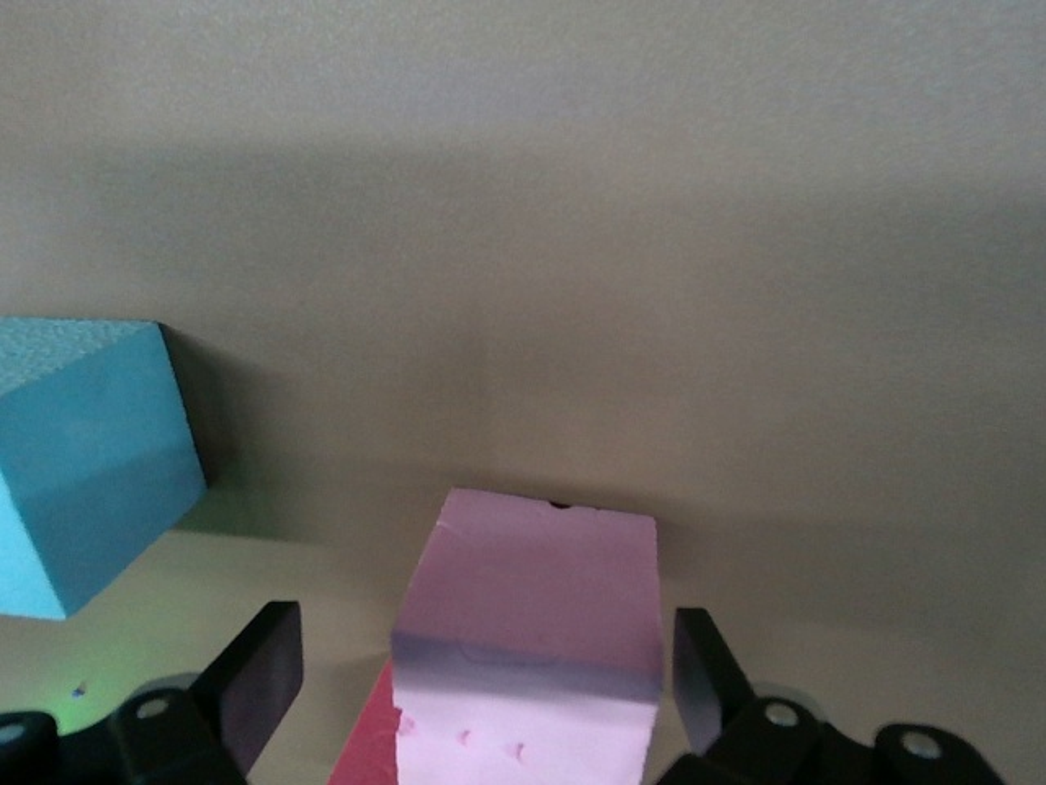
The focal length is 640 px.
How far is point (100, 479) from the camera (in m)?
0.169
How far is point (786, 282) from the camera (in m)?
0.150
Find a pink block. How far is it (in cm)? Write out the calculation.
Position in the image: (533, 640)
Opposite edges: (393, 637), (659, 637)
Size in pixels = 659 − 393 = 266 px
Actual size ≈ 5.9 cm
Distance from the camera = focal length × actual size / size in pixels = 640 × 5.9 / 266 = 14.2 cm
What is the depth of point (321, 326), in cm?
17.7
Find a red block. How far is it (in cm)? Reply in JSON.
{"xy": [370, 744], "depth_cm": 19.5}
